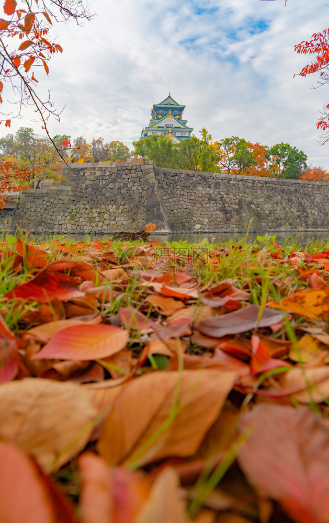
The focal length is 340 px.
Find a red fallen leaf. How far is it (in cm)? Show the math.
Location: (84, 343)
Opposite edges: (32, 356), (128, 336)
Apparent span = √((128 - 32)² + (356 - 336)²) = 98 px
True span ≈ 9.0 cm
Distance from the camera = focal length × true span / apparent span = 340 × 9.0 / 98 = 31.2 cm
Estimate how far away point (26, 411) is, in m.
0.30
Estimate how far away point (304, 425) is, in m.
0.30
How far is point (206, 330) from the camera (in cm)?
32.2
